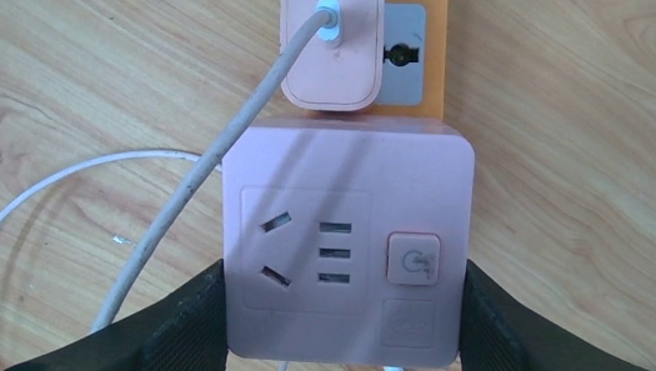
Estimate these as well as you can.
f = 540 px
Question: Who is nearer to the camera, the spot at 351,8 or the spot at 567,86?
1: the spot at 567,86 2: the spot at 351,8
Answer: 2

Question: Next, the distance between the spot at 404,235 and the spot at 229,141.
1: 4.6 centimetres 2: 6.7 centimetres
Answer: 1

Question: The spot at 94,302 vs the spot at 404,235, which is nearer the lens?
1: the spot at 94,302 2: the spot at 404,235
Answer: 2

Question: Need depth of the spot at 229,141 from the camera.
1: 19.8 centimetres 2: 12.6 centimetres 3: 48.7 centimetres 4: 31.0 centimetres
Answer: 2

